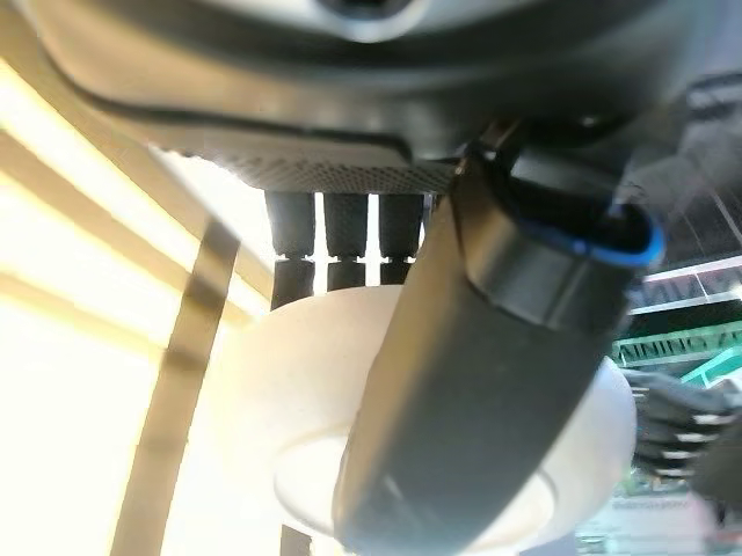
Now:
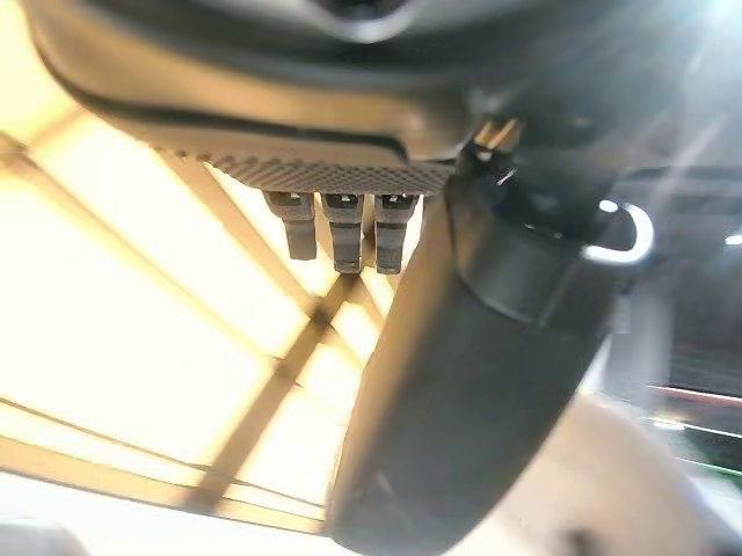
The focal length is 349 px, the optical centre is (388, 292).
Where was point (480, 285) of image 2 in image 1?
moved
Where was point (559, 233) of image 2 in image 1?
on the gripper
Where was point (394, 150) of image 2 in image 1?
on the gripper
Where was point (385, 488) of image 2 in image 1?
moved
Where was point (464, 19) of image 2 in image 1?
on the gripper
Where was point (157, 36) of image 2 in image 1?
on the gripper
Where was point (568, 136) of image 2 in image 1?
on the gripper
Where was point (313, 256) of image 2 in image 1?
moved
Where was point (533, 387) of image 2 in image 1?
on the gripper
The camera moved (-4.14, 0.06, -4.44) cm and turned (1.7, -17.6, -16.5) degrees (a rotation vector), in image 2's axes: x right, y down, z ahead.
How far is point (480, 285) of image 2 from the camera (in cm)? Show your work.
Match in image 1: it moved, so can't triangulate
Depth: about 6.3 cm
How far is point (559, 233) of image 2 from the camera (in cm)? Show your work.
Match in image 1: it moves with the camera, so can't triangulate
Depth: about 6.2 cm
